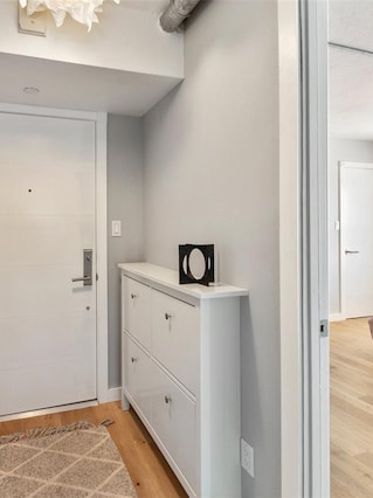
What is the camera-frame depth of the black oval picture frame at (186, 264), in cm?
173.7
